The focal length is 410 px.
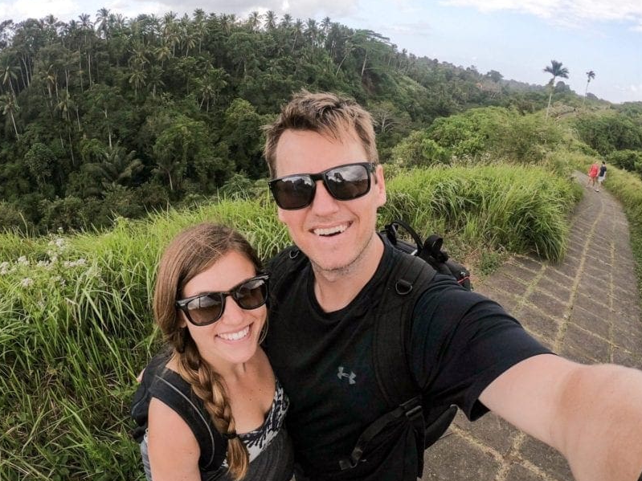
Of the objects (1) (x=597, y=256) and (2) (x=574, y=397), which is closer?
(2) (x=574, y=397)

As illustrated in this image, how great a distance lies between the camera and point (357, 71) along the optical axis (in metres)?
59.7

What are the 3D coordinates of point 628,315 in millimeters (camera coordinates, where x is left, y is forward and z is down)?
(-2998, 4345, 724)

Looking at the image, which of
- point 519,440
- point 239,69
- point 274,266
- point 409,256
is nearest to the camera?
point 409,256

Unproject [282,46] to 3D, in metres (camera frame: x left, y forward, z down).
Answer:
(4.70, 48.28, -23.24)

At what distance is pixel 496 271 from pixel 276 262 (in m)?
3.28

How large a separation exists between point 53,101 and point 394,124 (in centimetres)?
3326

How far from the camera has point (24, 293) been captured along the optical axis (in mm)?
2042

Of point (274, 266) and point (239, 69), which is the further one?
point (239, 69)

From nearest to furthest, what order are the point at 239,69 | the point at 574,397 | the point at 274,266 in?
1. the point at 574,397
2. the point at 274,266
3. the point at 239,69

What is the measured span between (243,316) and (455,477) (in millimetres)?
1519

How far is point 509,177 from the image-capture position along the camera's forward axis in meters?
5.59

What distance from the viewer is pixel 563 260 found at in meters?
5.00

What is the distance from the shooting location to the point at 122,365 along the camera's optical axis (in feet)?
6.75

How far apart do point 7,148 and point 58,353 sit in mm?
42047

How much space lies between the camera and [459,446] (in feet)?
7.27

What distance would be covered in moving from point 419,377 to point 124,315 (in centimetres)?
177

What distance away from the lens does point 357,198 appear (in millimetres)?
1220

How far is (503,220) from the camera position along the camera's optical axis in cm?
466

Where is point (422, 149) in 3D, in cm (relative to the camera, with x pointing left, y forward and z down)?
(-485, 2035, -444)

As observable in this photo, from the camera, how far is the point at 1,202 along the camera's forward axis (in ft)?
90.8

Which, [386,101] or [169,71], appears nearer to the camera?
[169,71]

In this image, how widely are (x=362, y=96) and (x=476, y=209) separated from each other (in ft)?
173
